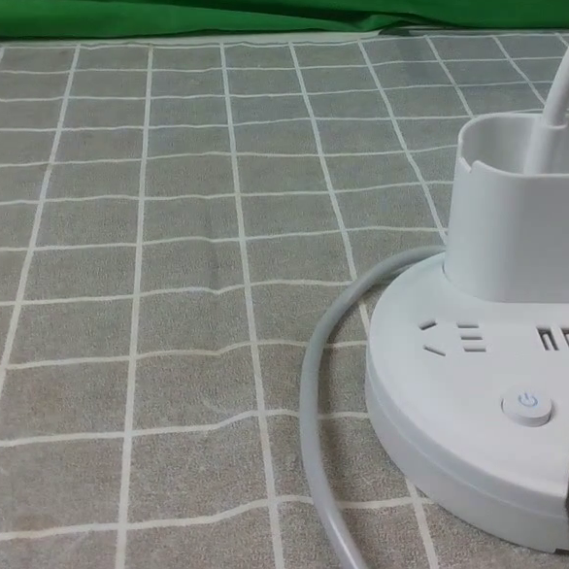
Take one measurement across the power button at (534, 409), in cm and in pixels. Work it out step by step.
True size ≈ 1.5 cm
Edge pixels: (505, 395), (550, 417)
Apparent size = √((550 − 505)² + (417 − 395)²) = 50 px
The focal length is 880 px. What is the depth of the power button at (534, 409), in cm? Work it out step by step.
Depth = focal length × true size / apparent size = 880 × 1.5 / 50 = 26.4 cm
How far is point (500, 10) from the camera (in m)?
0.628
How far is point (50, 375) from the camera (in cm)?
33.1
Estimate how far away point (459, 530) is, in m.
0.278
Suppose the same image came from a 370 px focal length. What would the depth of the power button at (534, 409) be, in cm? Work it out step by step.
Depth = focal length × true size / apparent size = 370 × 1.5 / 50 = 11.1 cm
